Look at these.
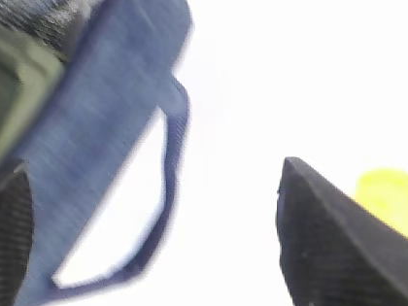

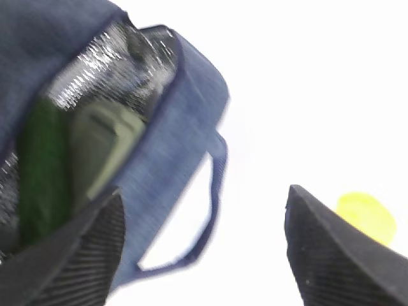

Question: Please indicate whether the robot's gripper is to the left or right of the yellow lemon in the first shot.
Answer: Left.

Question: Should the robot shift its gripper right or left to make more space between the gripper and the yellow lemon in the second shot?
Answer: Left.

